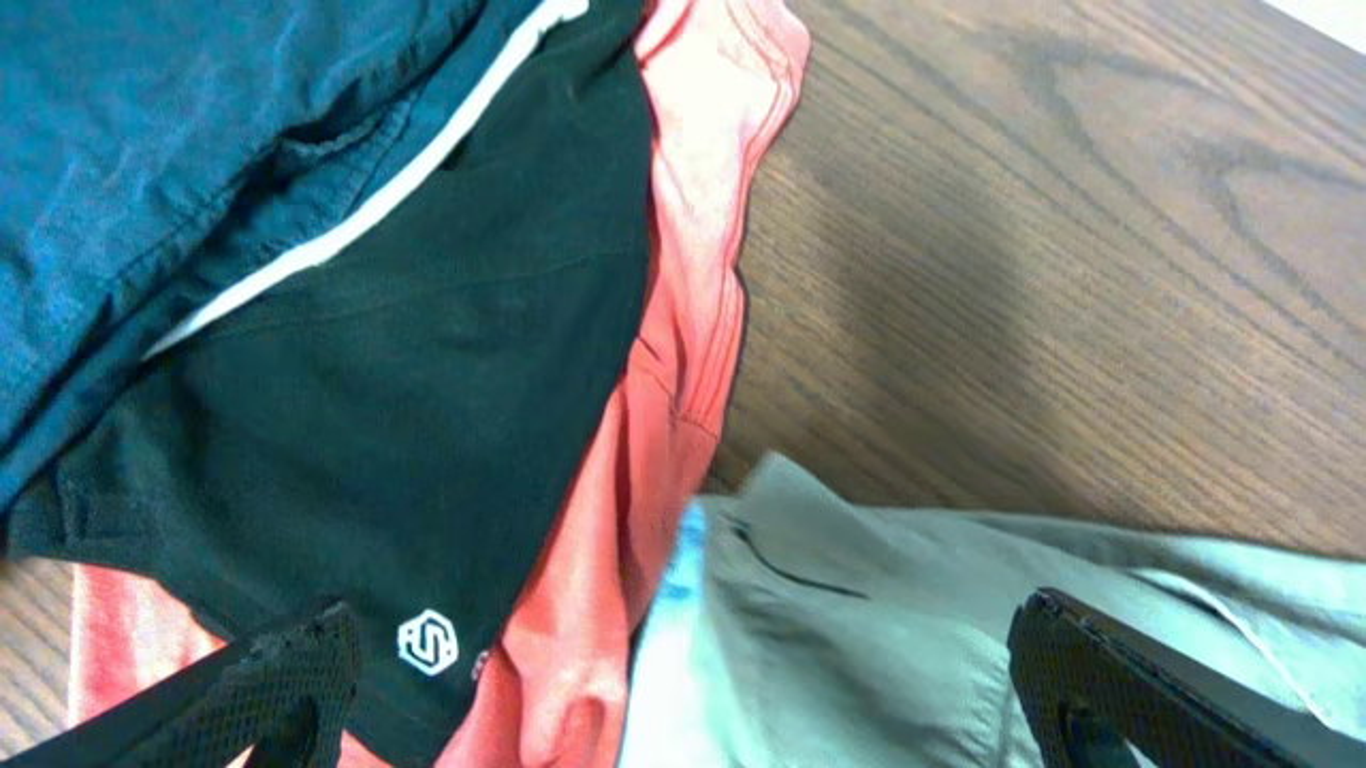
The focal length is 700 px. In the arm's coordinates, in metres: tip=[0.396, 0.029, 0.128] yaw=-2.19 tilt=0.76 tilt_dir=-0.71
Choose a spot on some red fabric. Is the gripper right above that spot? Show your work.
Red fabric: at (722, 50)
Spot straight below the gripper: (648, 613)
Gap right in the picture ≈ 0.023 m
Gap up in the picture ≈ 0.213 m
Picture right, in the arm's axes = (cos(yaw), sin(yaw)) = (cos(-2.19), sin(-2.19)) = (-0.580, -0.814)
Picture up, in the arm's axes = (-sin(yaw), cos(yaw)) = (0.814, -0.580)
Move = gap right · picture right + gap up · picture up = 0.023 · (-0.580, -0.814) + 0.213 · (0.814, -0.580) = (0.160, -0.142) m
Target = tip + move = (0.396, 0.029) + (0.160, -0.142) = (0.556, -0.113) m
Length of the move = √(0.160² + (-0.142)²) = 0.214 m
Lined up (within 0.02 m)? 0.214 ≥ 0.02, so no
